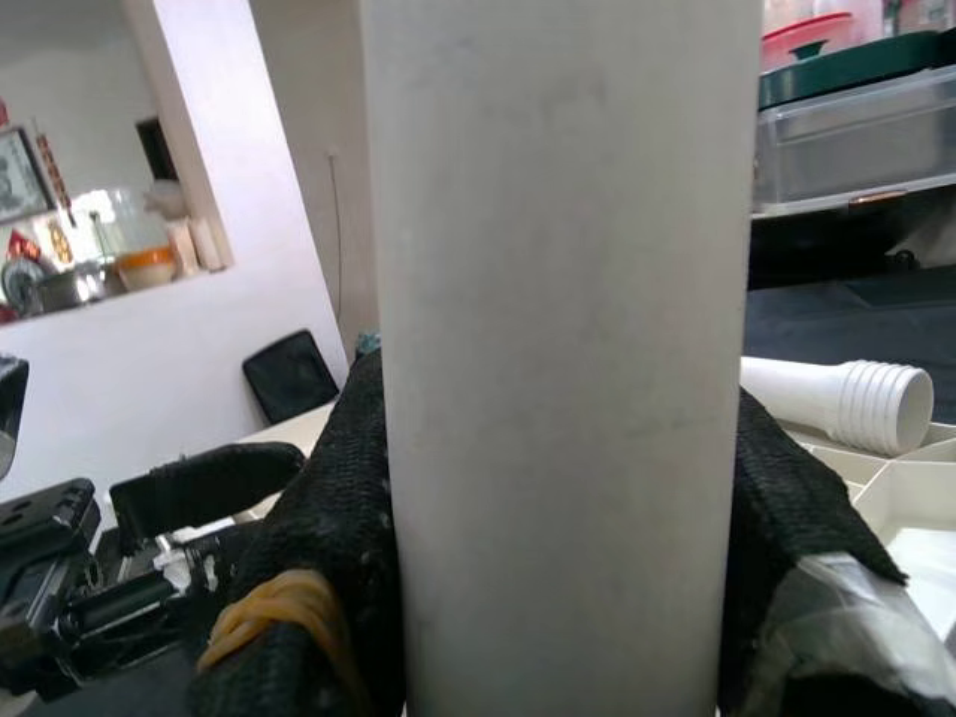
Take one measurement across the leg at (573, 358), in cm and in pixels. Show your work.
Actual span ≈ 3.4 cm
Edges: (384, 358), (740, 358)
Span in the image = 740 − 384 = 356 px
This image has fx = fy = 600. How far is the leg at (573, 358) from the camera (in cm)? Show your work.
Depth = focal length × actual span ÷ span in the image = 600 × 3.4 ÷ 356 = 5.7 cm
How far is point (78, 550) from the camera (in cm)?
19.1
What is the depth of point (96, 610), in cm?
16.7
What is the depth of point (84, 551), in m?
0.194
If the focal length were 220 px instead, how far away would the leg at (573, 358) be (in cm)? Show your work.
Depth = focal length × actual span ÷ span in the image = 220 × 3.4 ÷ 356 = 2.1 cm
